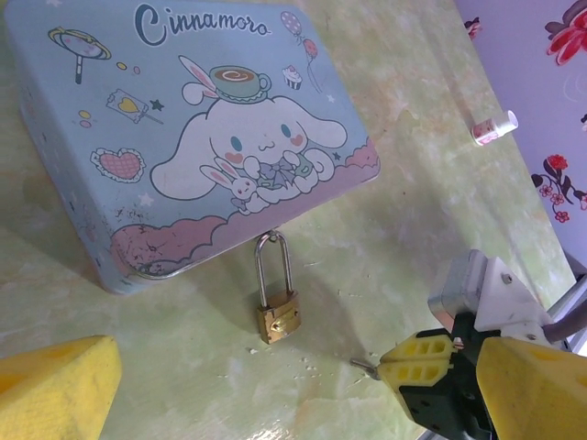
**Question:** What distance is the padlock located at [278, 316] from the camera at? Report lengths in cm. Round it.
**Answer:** 23 cm

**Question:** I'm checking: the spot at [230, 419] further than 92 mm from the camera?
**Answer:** Yes

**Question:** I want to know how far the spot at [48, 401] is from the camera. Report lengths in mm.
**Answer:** 69 mm

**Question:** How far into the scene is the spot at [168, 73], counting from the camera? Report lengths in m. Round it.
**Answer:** 0.17 m

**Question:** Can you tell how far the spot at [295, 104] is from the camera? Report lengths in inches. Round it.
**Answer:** 8 in

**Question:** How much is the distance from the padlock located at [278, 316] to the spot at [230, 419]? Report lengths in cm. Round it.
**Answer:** 7 cm

